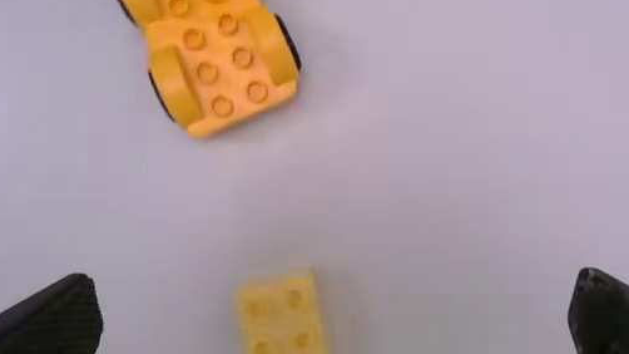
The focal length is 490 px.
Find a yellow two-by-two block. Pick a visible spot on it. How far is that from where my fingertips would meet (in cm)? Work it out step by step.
Where the fingertips would meet: pixel (333, 299), depth ≈ 9.5 cm
Yellow two-by-two block: pixel (285, 332), depth ≈ 19.5 cm
Forward = object depth - fingertip depth = 19.5 - 9.5 = 10.0 cm
Right of the fingertips ≈ -1.8 cm
Down from the fingertips ≈ 5.0 cm
Straight-line distance = √(forward² + right² + down²) = √(10.0² + (-1.8)² + 5.0²) = 11.3 cm
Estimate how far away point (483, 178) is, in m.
0.225
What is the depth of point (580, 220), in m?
0.224
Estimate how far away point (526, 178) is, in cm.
22.6
